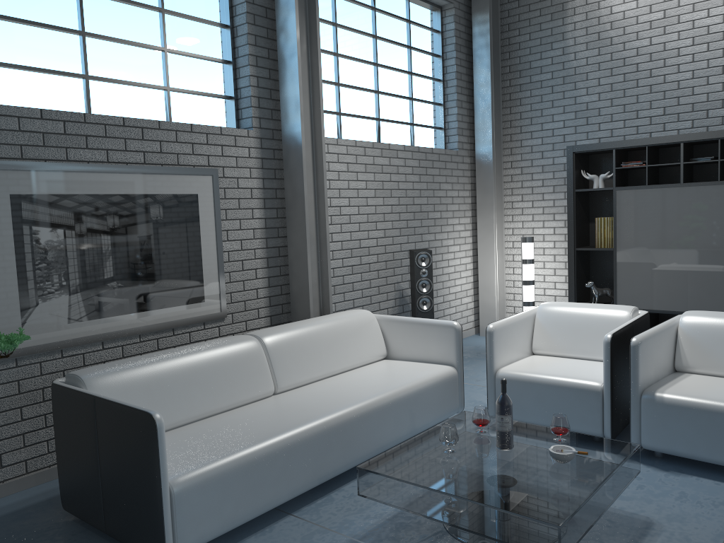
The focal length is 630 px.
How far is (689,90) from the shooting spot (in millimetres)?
5607

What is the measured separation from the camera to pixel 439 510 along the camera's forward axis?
2.51 m

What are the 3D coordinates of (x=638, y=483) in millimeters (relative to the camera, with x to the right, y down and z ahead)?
(1358, 1042, 3076)

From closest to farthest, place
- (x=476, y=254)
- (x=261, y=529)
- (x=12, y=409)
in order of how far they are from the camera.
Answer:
(x=261, y=529) < (x=12, y=409) < (x=476, y=254)

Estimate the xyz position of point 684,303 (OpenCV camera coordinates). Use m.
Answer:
(2.70, 0.27, 5.26)

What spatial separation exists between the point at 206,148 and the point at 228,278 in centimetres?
89

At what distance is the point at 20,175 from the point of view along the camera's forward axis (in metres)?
3.24

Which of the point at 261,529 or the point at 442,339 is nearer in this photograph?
the point at 261,529

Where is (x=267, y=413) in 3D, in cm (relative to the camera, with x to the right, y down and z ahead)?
(-48, 73, 322)

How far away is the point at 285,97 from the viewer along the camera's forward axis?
4463 mm

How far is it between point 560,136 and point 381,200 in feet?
7.01

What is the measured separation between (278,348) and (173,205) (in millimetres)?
1151

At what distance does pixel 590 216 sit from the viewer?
19.9 feet

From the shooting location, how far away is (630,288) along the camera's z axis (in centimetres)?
553

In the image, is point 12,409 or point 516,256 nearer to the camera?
point 12,409

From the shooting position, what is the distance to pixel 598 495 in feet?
7.84

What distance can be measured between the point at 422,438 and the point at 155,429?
49.3 inches

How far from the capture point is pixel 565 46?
20.6 ft

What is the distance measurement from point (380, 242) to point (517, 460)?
3.16 meters

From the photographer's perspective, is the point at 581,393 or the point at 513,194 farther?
the point at 513,194

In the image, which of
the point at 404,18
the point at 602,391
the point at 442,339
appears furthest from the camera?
the point at 404,18

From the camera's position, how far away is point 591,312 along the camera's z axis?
13.6 feet

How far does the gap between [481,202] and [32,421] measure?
4.76m
